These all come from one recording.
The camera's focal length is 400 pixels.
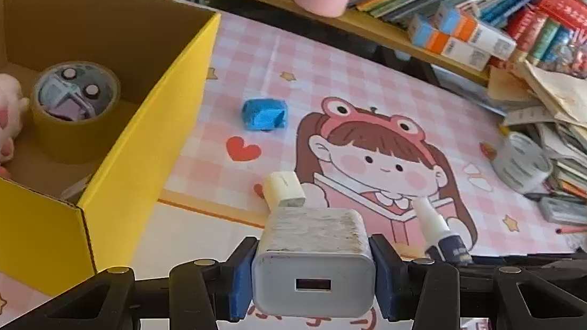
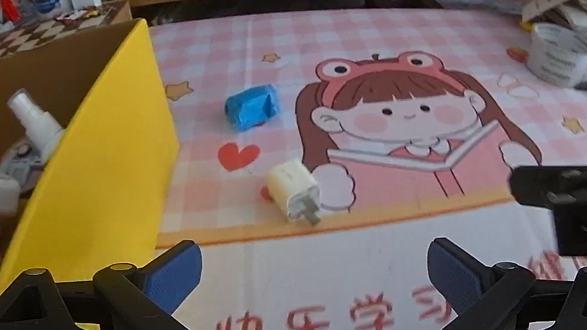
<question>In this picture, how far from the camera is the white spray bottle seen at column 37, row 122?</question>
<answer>0.204 m.</answer>
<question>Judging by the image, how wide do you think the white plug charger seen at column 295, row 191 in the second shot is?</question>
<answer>0.030 m.</answer>
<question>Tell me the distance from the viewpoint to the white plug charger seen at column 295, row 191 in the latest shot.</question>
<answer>0.247 m.</answer>
